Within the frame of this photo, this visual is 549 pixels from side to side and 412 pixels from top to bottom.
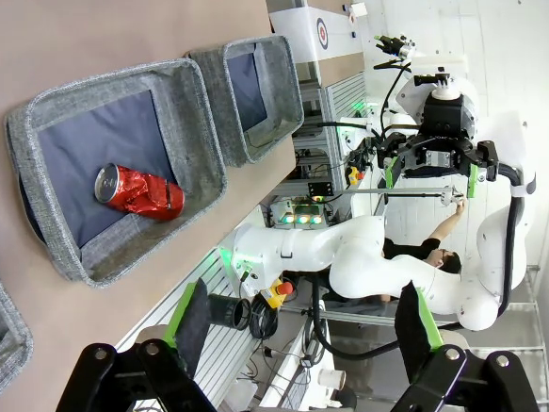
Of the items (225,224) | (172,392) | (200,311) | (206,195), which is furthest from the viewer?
(225,224)

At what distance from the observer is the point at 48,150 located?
0.380 metres

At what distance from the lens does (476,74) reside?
7.367ft

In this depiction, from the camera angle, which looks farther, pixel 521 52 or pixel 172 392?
pixel 521 52

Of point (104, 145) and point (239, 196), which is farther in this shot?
point (239, 196)

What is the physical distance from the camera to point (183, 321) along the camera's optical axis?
0.118 m

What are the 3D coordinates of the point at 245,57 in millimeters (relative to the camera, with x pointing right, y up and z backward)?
(-66, 335, -724)

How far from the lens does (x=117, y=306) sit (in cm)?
48.4

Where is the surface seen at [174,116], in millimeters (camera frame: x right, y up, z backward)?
(-167, 150, -543)

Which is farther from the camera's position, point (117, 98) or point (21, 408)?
point (117, 98)

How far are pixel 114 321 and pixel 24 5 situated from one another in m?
0.490

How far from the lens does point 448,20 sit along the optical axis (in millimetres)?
2140

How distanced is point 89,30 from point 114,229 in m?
0.319

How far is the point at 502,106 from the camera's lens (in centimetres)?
226.7

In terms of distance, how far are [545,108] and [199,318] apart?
3.130m

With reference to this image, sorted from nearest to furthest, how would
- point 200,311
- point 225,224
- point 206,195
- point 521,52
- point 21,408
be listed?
point 200,311 → point 21,408 → point 206,195 → point 225,224 → point 521,52

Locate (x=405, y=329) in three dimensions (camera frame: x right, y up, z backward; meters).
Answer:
(0.054, -0.051, -0.127)

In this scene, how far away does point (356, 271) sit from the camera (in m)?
0.759

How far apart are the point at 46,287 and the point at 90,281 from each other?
0.078 m

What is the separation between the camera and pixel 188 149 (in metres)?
0.557

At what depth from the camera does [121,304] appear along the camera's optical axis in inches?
19.42

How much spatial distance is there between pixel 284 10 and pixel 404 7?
4.713 feet

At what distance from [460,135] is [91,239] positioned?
21.42 inches
